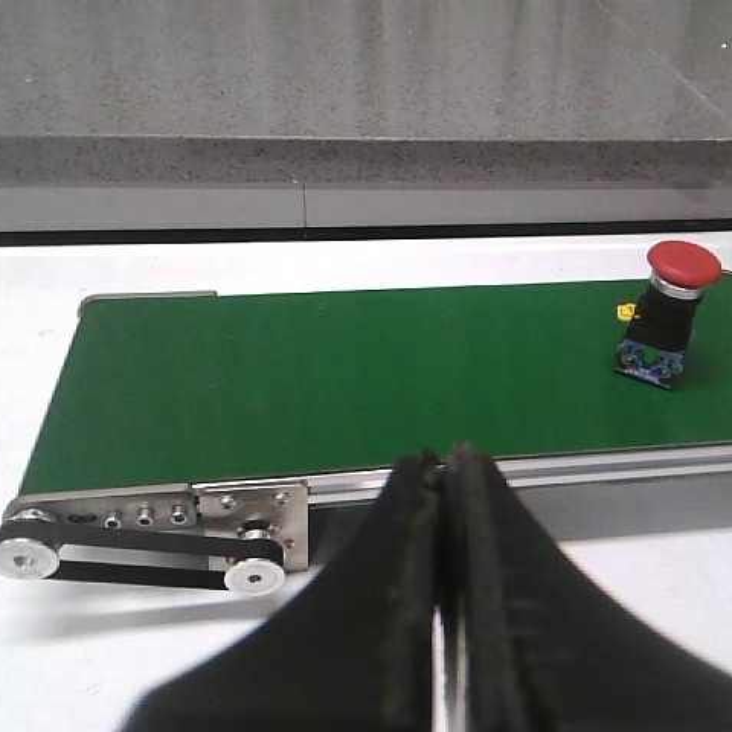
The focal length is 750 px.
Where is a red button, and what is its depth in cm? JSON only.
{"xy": [682, 263], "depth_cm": 40.8}
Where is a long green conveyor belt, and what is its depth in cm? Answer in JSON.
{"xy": [185, 389], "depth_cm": 40.0}
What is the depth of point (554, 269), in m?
0.65
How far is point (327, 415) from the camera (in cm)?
39.1
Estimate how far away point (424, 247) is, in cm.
66.2
